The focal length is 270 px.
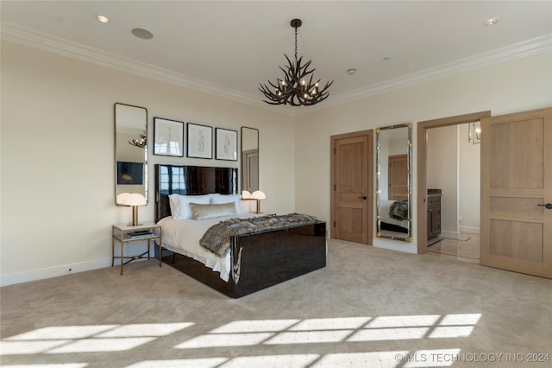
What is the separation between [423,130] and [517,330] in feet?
10.7

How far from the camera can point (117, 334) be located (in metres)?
2.20

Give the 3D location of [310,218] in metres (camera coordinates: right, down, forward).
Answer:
(0.50, 0.50, 3.88)

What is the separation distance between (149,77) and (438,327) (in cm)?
499

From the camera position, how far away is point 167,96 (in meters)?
4.65

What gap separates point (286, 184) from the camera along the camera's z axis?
261 inches

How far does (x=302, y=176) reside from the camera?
663 centimetres

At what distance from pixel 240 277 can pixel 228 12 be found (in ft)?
9.44

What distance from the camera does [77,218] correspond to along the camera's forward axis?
3760 mm

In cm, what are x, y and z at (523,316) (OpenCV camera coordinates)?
(224, 120, 246)

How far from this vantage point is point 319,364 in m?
1.85

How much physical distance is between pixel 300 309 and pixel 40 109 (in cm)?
399

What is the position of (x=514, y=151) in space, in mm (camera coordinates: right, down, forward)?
(3199, -434, 3658)

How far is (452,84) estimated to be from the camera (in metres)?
4.33

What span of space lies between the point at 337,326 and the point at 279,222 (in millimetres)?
1437

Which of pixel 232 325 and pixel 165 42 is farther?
pixel 165 42

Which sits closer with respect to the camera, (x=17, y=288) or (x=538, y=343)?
(x=538, y=343)

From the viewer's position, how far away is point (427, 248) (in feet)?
16.5

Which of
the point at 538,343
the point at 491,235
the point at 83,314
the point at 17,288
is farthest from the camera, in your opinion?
the point at 491,235

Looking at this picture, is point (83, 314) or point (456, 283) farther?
point (456, 283)

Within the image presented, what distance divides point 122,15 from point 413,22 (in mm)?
3348

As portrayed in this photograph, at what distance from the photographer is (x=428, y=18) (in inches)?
123

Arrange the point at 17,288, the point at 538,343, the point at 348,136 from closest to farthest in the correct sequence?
the point at 538,343, the point at 17,288, the point at 348,136
